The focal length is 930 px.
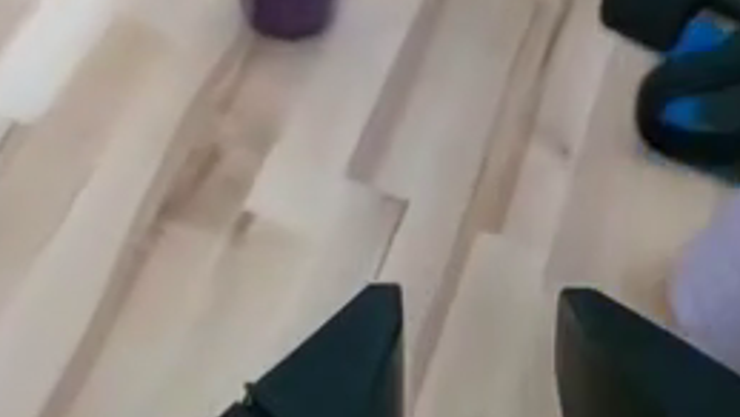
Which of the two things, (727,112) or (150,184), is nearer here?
(727,112)

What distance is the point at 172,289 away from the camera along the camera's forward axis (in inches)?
20.34

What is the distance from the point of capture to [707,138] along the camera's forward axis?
12.04 inches

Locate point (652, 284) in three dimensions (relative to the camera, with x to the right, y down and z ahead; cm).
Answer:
(16.9, 4.5, 55.0)

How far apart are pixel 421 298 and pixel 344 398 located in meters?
0.457

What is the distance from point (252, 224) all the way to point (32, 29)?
0.194m

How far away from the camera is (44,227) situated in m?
0.525

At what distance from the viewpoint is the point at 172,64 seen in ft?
1.918

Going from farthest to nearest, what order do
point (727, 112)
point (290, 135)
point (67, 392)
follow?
point (290, 135), point (67, 392), point (727, 112)

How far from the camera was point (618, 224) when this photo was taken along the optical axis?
1.861 feet

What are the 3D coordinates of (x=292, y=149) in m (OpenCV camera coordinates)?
(-0.046, -0.036, 0.566)

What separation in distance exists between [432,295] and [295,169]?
11.2 centimetres

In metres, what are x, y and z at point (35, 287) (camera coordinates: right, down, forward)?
(-0.181, 0.042, 0.509)

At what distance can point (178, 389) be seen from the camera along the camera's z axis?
0.492 metres

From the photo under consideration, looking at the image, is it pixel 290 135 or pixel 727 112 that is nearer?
pixel 727 112

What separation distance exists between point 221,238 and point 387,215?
0.098 m

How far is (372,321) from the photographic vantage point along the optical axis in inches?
3.72

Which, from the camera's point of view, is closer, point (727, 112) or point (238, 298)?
point (727, 112)

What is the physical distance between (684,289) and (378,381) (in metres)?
0.475

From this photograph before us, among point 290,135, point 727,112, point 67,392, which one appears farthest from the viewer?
point 290,135

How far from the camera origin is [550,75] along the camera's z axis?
2.011 ft

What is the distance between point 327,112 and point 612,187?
0.609 ft

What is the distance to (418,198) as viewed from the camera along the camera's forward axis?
559 mm
